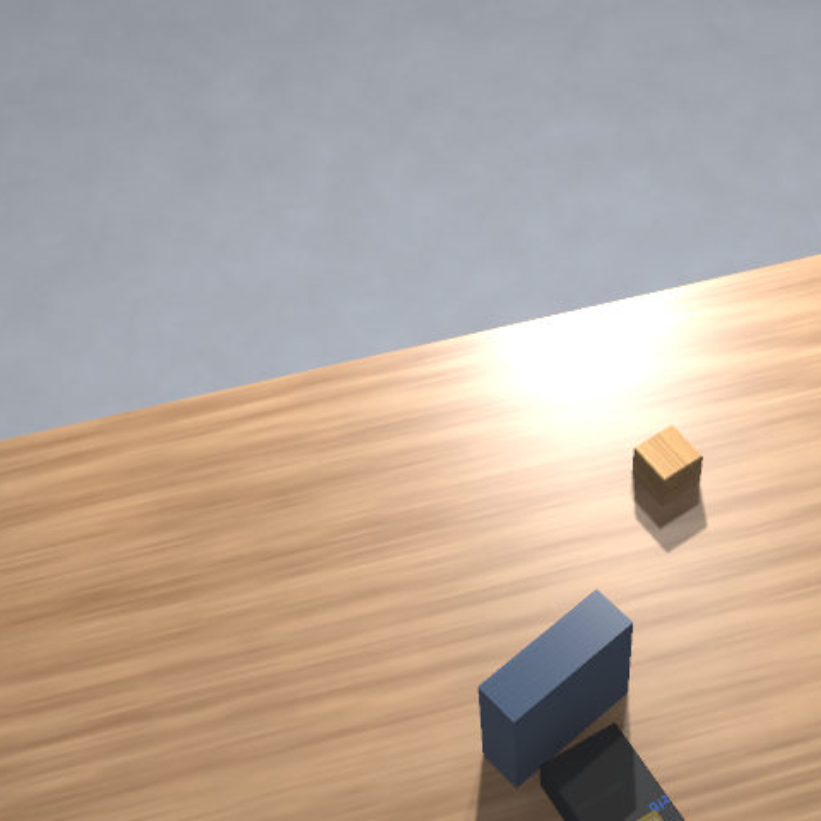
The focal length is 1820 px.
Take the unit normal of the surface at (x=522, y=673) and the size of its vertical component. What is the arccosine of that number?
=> 0 deg
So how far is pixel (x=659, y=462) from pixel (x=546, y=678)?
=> 16 cm
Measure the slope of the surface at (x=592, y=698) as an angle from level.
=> 90 deg
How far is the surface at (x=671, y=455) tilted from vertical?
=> 90 deg
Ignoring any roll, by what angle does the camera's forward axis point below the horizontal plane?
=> 54 deg
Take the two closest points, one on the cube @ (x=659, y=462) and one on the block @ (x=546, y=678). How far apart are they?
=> 10 cm
